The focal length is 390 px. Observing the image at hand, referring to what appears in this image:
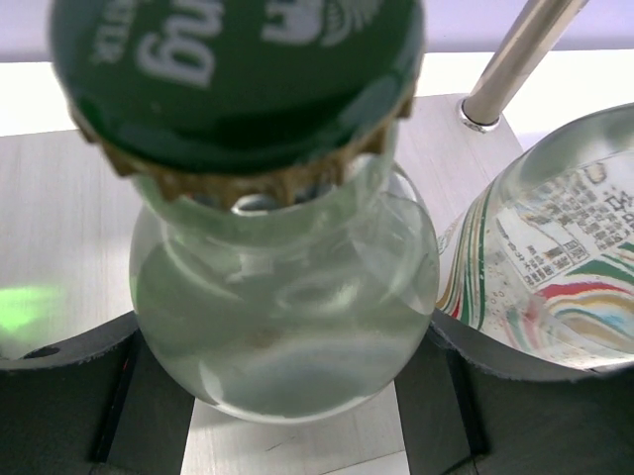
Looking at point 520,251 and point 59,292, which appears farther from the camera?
point 59,292

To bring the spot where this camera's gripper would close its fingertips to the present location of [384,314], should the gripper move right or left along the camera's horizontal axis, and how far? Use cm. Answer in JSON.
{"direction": "right", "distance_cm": 2.1}

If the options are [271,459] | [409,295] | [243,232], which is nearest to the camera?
[243,232]

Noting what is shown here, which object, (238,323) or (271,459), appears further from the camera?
(271,459)

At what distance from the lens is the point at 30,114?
28.6 centimetres

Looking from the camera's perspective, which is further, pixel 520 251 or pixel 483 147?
pixel 483 147

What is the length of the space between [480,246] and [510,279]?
0.01m

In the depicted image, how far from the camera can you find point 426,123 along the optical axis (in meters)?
0.25

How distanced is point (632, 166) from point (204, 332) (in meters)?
0.10

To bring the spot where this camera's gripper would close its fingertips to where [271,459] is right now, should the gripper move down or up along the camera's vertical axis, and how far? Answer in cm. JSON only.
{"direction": "down", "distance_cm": 7.2}

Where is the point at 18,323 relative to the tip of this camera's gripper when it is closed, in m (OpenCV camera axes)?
(-0.125, 0.019, 0.019)

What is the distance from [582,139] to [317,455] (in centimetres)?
14.8

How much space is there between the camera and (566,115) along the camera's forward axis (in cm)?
35.7

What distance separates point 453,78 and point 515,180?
29.7 cm

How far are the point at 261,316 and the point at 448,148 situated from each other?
7.91 inches

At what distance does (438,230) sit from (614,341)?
0.401ft

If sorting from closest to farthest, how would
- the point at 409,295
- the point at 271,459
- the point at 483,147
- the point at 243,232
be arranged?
the point at 243,232, the point at 409,295, the point at 271,459, the point at 483,147

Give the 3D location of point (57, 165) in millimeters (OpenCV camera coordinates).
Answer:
(-136, -39, 203)

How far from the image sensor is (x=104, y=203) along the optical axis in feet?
0.65

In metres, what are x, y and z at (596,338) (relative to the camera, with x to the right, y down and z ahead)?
(0.071, 0.025, 0.097)

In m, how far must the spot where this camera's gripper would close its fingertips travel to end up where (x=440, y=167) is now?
0.13

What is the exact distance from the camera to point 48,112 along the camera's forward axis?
28.9 centimetres

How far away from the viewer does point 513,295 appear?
0.345 ft

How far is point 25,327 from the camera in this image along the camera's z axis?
0.17 metres

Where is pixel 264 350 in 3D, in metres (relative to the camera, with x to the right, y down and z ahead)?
(-0.010, 0.022, 0.077)

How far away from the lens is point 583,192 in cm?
9.0

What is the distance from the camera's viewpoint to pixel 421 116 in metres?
0.25
